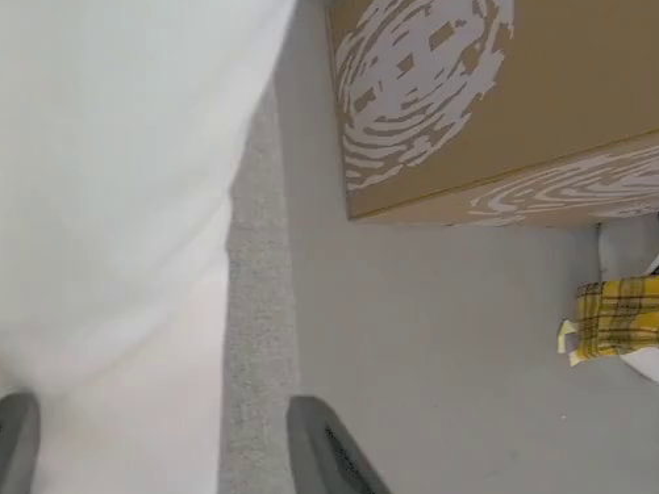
viewer distance to point [454, 46]	27 inches
point [408, 21] depth value	28 inches
point [553, 126] distance from lens	24 inches
camera depth of point [512, 185]	26 inches
